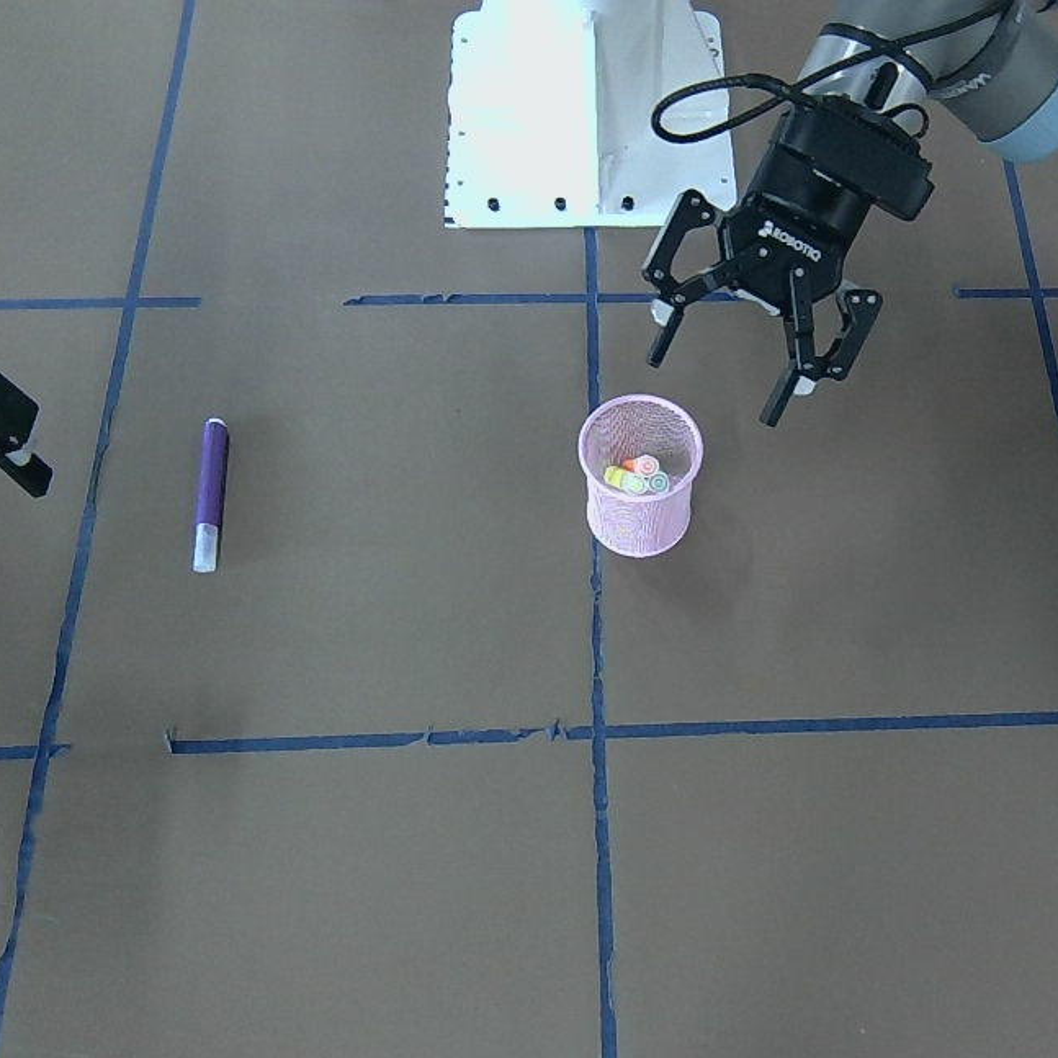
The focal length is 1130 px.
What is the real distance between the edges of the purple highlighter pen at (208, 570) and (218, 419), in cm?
12.8
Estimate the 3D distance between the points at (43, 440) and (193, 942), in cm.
43.5
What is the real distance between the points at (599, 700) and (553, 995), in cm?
21.0
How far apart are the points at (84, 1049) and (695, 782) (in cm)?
43.8
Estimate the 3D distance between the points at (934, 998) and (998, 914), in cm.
7.5
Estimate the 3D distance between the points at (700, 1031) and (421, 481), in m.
0.473
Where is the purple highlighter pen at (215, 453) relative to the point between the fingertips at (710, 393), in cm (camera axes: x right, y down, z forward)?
-39.3, 1.4, 19.1
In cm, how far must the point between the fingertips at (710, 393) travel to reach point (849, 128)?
18.3
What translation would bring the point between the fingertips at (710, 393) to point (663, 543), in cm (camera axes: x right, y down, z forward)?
-3.2, 8.7, 17.2
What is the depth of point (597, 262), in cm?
101.2
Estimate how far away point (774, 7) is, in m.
1.144
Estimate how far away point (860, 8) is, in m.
0.651
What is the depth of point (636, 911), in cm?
78.1
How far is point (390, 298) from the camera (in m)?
0.982
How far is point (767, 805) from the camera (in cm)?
81.7
